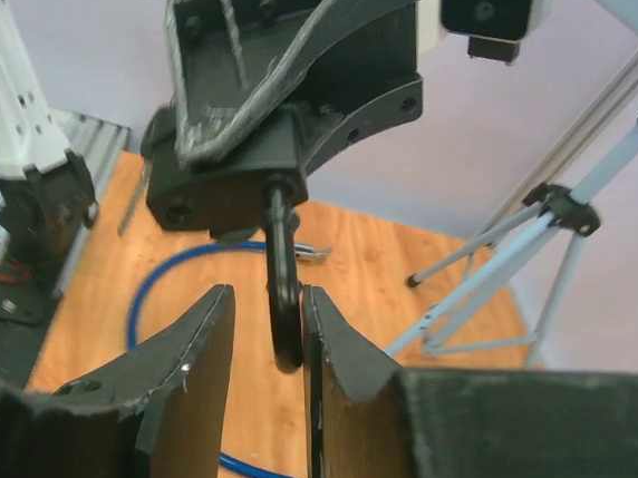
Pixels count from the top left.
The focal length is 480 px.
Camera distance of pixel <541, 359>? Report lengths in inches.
31.4in
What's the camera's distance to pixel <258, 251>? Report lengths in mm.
710mm
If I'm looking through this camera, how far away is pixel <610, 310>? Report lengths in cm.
73.3cm
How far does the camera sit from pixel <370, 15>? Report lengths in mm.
181mm
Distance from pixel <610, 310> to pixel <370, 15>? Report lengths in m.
0.711m
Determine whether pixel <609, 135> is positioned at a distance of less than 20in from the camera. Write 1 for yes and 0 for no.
0
